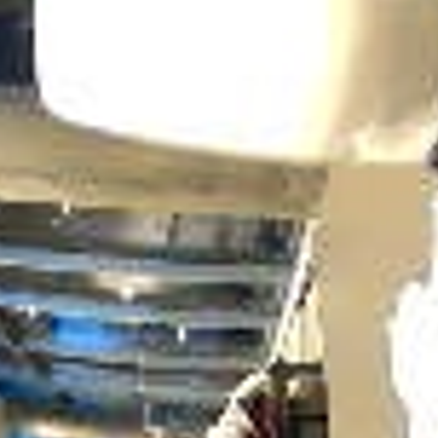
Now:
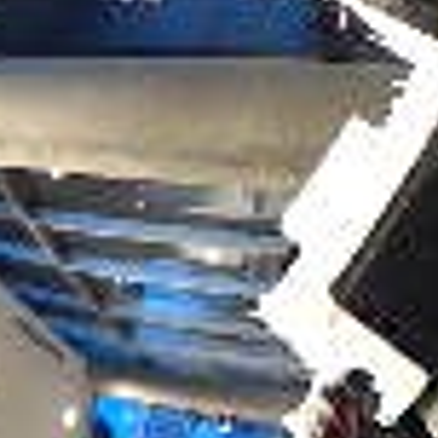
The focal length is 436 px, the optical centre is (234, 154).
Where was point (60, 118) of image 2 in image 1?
out of view
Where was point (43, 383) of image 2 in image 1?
out of view
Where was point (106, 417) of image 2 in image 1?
out of view
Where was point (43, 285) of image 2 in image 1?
out of view
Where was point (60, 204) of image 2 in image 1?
out of view
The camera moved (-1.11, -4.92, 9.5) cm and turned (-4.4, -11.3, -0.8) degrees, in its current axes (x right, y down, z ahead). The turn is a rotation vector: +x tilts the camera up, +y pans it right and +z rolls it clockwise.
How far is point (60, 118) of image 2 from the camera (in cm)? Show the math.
In image 1: out of view, so can't triangulate
Depth by eye ≈ 189.7 cm
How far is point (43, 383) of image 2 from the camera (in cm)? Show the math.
In image 1: out of view, so can't triangulate
Depth by eye ≈ 538.4 cm
